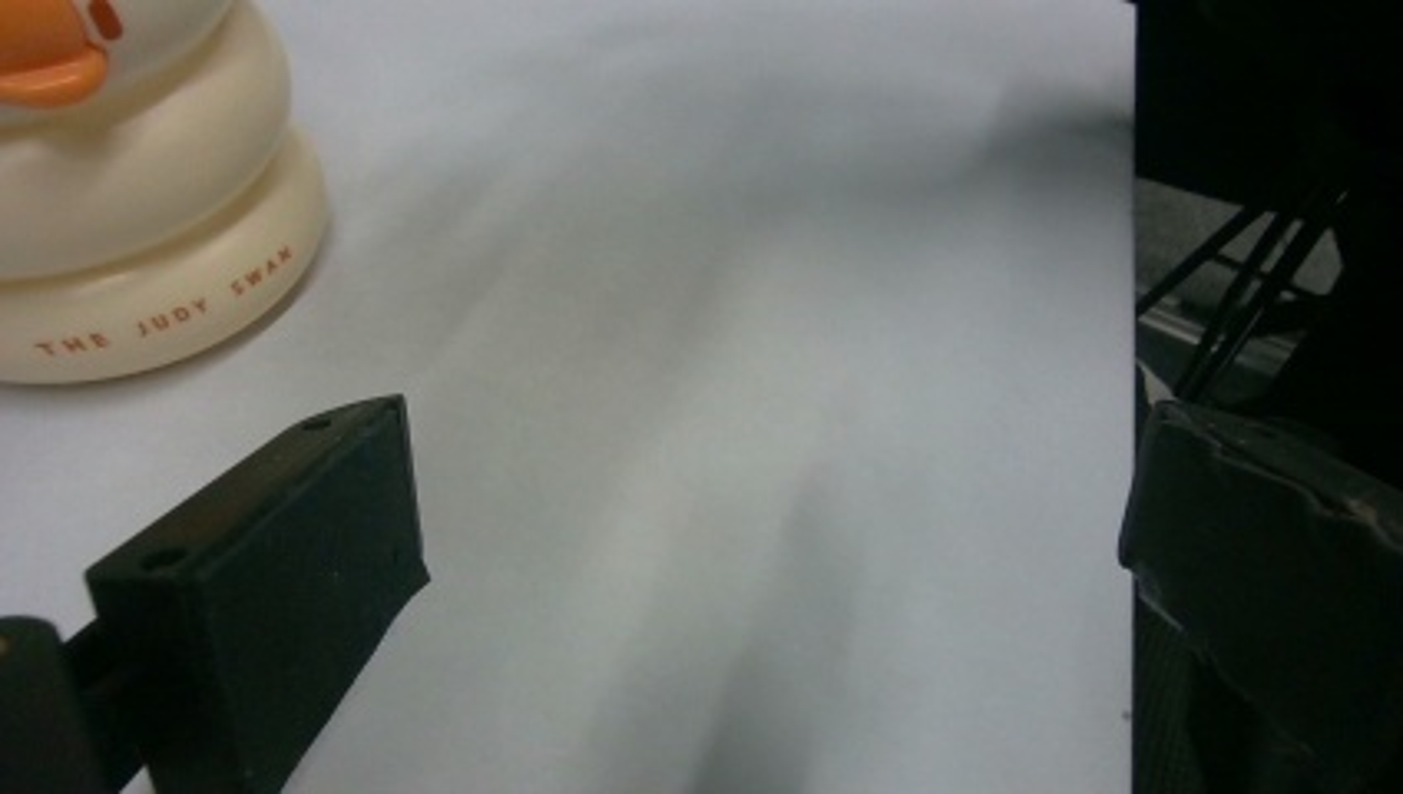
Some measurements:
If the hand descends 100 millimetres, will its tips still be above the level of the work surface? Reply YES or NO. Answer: NO
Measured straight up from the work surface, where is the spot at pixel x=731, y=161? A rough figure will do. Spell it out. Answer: zero millimetres
